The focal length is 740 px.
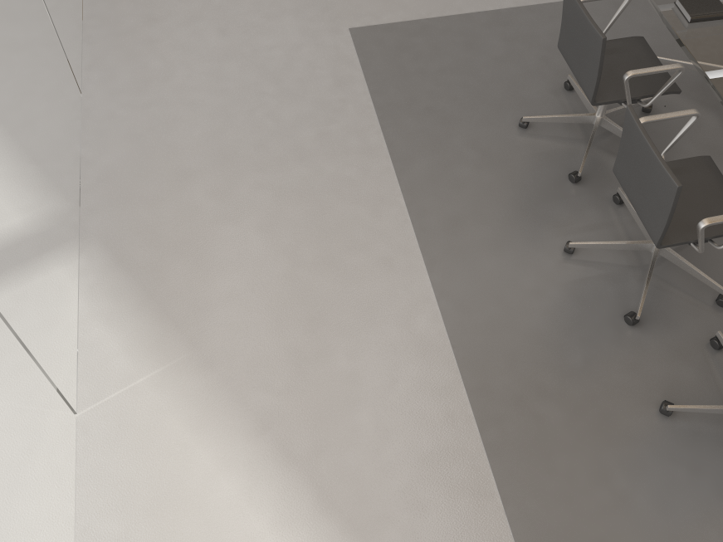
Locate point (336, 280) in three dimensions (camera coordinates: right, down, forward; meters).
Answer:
(-0.11, 0.04, 3.27)

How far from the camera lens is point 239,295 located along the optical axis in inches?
127

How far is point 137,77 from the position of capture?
13.2ft

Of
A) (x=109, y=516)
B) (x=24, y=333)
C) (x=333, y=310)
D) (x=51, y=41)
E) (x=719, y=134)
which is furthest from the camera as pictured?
(x=719, y=134)

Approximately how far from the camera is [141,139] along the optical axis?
12.4 feet

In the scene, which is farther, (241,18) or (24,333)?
(241,18)

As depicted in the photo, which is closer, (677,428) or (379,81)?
(677,428)

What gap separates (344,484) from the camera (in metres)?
2.75

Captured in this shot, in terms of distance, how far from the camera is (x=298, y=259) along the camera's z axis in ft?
10.9

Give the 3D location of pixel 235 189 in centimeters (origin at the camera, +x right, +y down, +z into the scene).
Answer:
(-61, -39, 357)

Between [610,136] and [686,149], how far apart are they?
0.39 metres

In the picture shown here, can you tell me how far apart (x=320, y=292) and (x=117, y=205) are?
110 centimetres

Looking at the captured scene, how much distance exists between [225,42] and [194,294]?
1.72 m

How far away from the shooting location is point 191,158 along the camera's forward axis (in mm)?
3689

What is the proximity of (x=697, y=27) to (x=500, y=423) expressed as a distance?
6.26ft

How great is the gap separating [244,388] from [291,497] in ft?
1.59

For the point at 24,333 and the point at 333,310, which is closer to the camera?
the point at 24,333

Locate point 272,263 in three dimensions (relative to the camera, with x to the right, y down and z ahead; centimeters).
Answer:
(-40, -3, 332)

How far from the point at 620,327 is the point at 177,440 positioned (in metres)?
1.87

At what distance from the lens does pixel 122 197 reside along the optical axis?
3.54 metres

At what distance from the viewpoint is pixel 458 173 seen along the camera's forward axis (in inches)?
143

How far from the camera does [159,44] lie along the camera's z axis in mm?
4196

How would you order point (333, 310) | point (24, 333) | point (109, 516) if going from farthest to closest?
point (333, 310)
point (109, 516)
point (24, 333)
